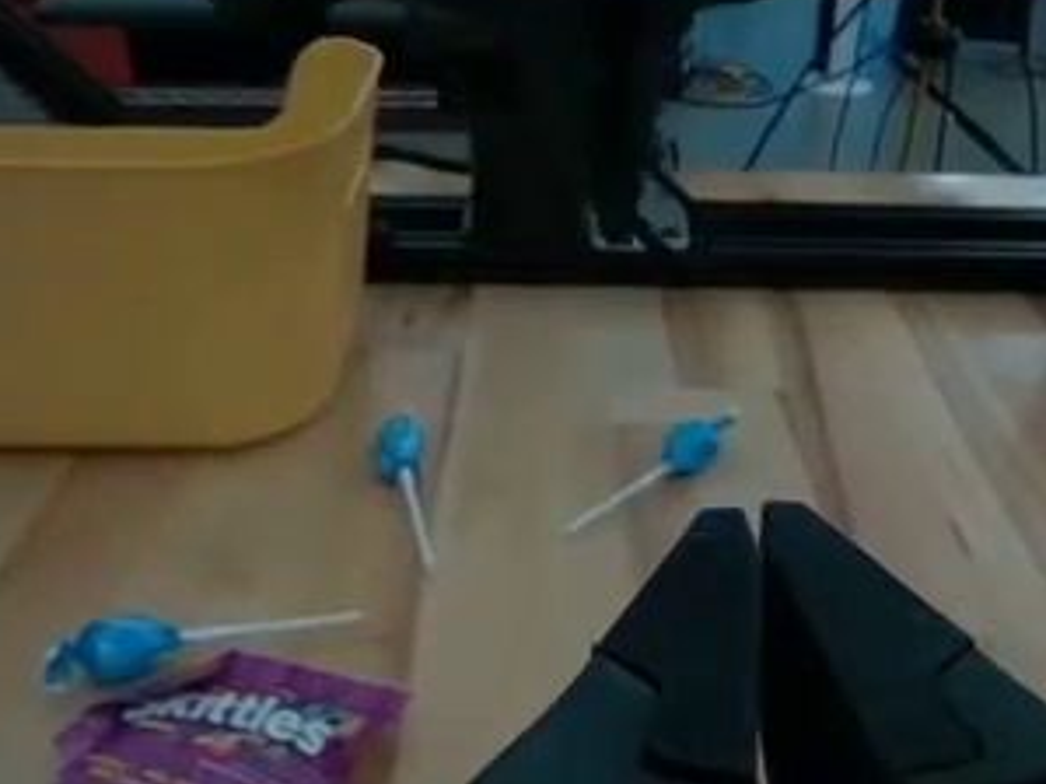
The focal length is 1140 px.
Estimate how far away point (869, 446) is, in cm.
44.9
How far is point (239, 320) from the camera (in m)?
0.396
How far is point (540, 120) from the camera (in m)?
0.323
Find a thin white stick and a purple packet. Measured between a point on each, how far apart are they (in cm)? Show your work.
Thin white stick: pixel (655, 474), depth ≈ 41.9 cm
Purple packet: pixel (267, 726), depth ≈ 29.5 cm
Offset across the image ≈ 11.8 cm
Depth offset = 41.9 − 29.5 = 12.4 cm
Distance = √(offset across the image² + depth offset²) = √(11.8² + 12.4²) = 17.1 cm
